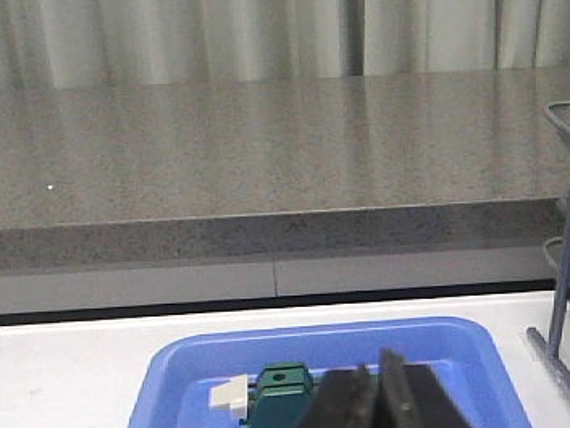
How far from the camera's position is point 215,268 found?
755mm

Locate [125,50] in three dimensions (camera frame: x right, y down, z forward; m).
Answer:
(-0.240, -0.247, 1.253)

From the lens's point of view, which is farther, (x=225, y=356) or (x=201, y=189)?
(x=201, y=189)

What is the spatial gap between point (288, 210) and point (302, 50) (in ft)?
1.855

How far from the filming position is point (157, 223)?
73.5cm

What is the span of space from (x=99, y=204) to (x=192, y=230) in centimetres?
10.6

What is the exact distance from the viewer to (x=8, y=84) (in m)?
1.315

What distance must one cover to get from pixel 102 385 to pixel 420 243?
0.304m

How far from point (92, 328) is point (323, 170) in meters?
0.275

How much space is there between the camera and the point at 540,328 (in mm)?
677

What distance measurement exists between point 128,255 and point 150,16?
55.2 centimetres

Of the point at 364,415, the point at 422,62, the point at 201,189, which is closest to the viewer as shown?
the point at 364,415

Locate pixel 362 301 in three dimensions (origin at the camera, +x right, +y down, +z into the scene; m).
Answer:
(0.075, 0.085, 0.764)

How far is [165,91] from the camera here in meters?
1.229

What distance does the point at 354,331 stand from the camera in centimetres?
64.0

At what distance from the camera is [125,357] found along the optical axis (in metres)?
0.700

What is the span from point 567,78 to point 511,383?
2.350 feet

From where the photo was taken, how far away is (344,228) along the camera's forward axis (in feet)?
2.398

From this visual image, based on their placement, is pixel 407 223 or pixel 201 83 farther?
pixel 201 83

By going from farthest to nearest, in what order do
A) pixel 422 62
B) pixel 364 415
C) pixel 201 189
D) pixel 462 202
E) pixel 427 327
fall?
pixel 422 62, pixel 201 189, pixel 462 202, pixel 427 327, pixel 364 415

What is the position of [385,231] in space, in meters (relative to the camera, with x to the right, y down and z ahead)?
(0.093, 0.016, 0.730)

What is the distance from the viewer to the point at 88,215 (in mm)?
757

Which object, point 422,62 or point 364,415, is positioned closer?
point 364,415
